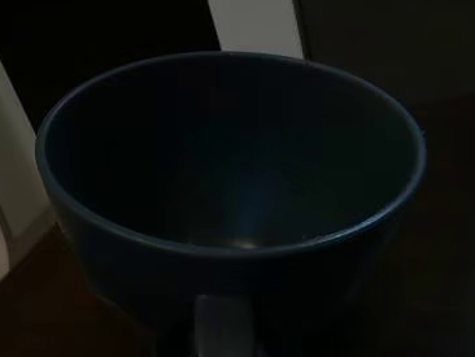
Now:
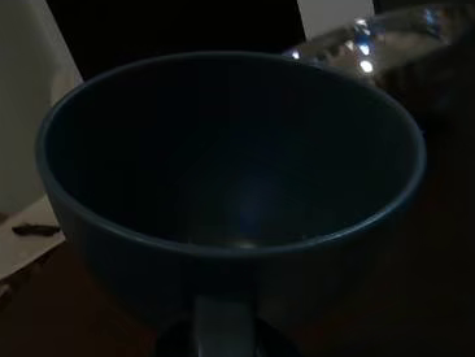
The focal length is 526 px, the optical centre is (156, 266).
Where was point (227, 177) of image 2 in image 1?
moved
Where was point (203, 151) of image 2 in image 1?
moved
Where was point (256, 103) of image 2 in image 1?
moved
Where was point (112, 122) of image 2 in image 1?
moved
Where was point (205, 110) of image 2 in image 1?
moved
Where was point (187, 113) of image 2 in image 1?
moved
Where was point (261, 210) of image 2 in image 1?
moved
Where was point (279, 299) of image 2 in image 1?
on the gripper
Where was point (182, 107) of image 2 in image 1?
moved
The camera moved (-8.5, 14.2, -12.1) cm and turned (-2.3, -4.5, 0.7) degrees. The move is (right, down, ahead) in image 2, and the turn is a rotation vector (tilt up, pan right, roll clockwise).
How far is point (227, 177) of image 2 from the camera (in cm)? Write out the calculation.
Match in image 1: it moved, so can't triangulate
Depth ≈ 18.0 cm
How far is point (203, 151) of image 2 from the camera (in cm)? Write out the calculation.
Match in image 1: it moved, so can't triangulate
Depth ≈ 17.5 cm
